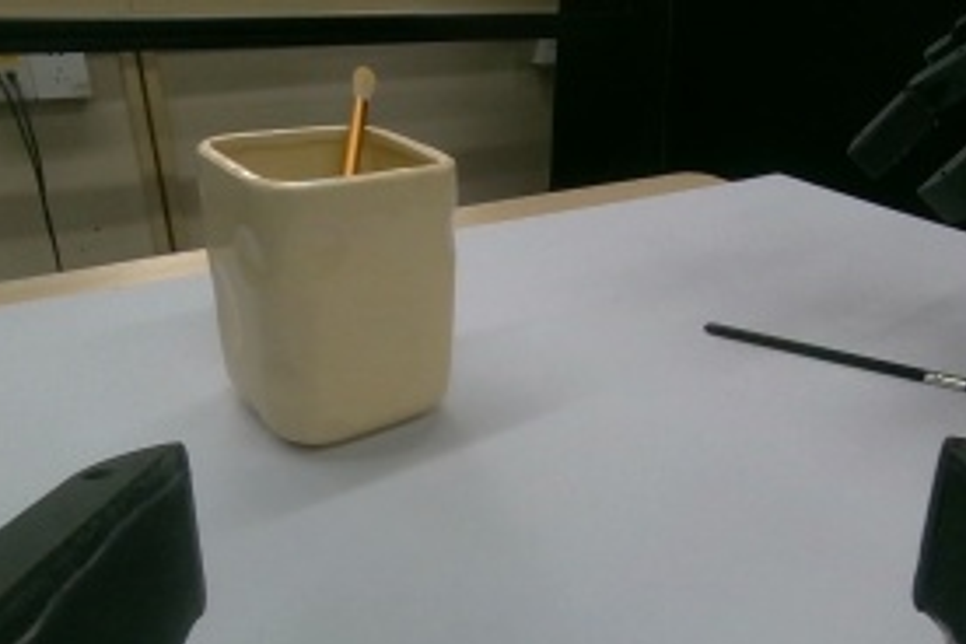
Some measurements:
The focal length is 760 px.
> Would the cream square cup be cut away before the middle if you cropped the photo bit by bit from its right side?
No.
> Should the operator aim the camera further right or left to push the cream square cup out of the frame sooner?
Right.
